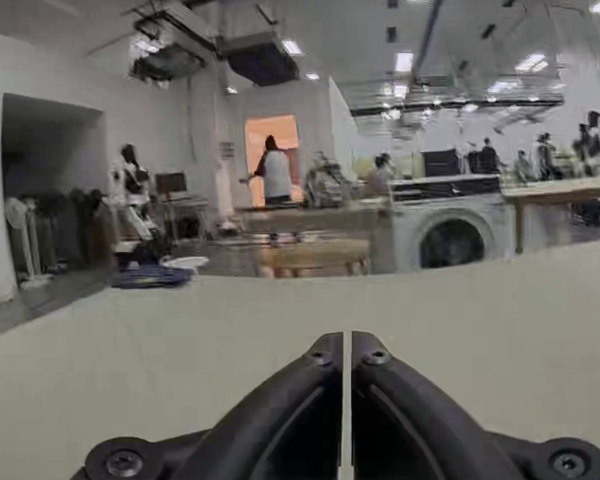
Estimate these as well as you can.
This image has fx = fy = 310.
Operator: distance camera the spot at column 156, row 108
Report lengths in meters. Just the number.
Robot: 5.430
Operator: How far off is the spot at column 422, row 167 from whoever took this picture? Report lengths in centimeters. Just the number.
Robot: 768.0
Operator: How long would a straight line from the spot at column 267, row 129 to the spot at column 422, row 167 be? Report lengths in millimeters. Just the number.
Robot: 4150
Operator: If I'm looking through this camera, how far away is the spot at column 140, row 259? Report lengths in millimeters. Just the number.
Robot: 3485
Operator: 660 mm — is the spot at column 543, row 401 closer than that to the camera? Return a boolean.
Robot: True
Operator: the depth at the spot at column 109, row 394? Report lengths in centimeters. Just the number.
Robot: 45.7
